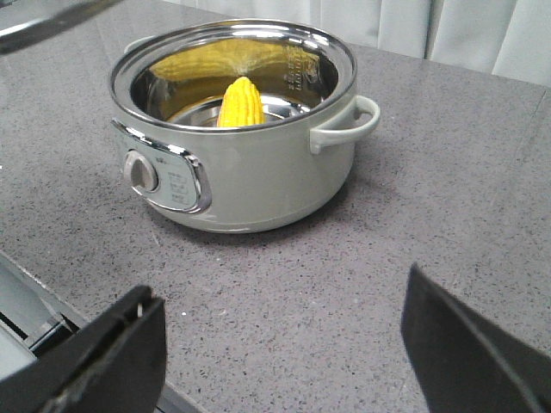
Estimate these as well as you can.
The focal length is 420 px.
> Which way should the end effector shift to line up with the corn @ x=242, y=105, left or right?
left
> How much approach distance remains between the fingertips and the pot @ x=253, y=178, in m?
0.241m
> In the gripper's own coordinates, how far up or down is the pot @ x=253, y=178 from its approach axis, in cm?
4.0cm down
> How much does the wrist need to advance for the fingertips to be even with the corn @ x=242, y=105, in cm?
34.4cm
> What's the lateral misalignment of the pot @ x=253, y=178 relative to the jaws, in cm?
2.1cm to the left
